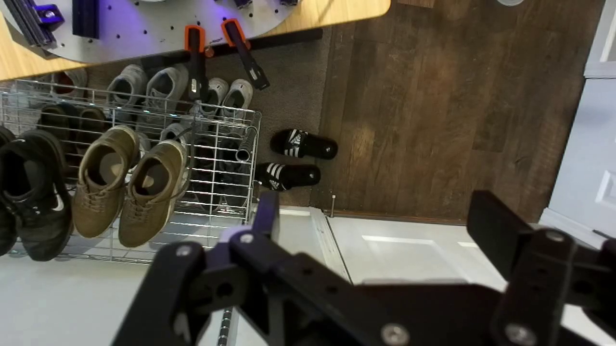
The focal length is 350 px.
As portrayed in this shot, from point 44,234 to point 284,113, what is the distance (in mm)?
953

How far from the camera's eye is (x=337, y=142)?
159.0 centimetres

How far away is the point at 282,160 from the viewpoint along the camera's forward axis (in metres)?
1.575

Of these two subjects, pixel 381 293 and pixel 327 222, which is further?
pixel 327 222

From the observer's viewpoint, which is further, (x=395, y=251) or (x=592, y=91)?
(x=592, y=91)

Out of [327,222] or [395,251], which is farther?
[327,222]

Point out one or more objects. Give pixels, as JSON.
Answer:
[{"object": "wire rack", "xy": [211, 192]}]

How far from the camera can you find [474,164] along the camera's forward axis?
1.696 m

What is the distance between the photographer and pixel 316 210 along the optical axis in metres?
1.626

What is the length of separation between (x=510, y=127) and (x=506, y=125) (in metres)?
0.026

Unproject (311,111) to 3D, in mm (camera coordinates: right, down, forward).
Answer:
(8, -273, 1540)

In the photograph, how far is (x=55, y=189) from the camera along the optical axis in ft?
2.667

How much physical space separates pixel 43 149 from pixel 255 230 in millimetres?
876

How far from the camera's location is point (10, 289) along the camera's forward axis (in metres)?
0.812

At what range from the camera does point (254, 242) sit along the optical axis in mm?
114

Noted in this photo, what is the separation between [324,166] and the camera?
5.288 ft

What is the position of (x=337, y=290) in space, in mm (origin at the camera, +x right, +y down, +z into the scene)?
(7, 28, 86)

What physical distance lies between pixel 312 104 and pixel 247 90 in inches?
11.79
